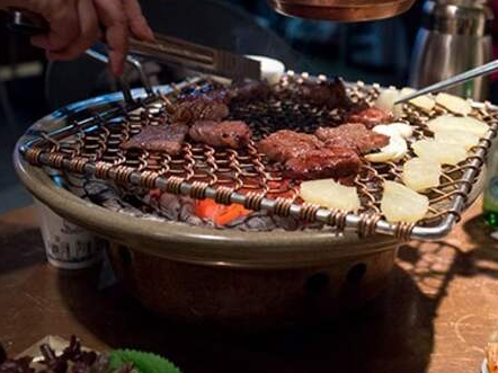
For the round grill bowl at (220, 256) versus the metal tongs at (159, 50), the deeper object is the metal tongs.
Comparing the surface at (143, 289) with the surface at (474, 224), the object at greater depth is the surface at (474, 224).
The estimated distance from the round grill bowl at (220, 256) to the grill base stand at (250, 290) is 2.2 in.
From where the picture was taken, the grill base stand at (250, 290) is about 29.7 in away.
The depth of the surface at (63, 7) is 30.9 in.
The range from the camera to the grill grate wire at (254, 167) is 31.2 in.
